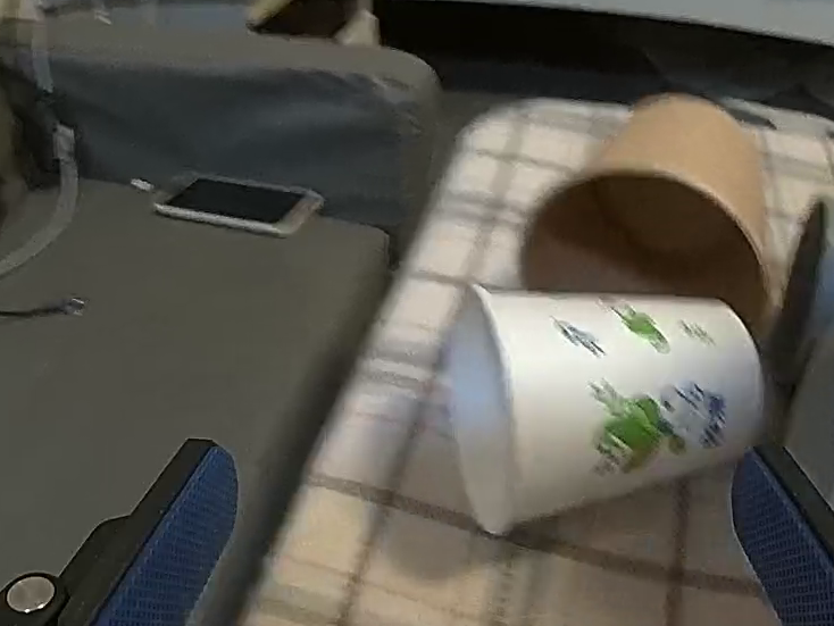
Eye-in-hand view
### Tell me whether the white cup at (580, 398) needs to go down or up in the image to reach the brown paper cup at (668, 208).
up

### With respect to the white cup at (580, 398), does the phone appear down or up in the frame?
up

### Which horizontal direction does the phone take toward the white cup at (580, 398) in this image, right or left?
right

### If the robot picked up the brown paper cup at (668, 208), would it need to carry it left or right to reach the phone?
left

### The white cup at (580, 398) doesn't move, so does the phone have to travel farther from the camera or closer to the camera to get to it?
closer

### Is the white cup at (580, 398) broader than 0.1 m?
no

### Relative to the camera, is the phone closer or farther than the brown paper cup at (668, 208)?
farther

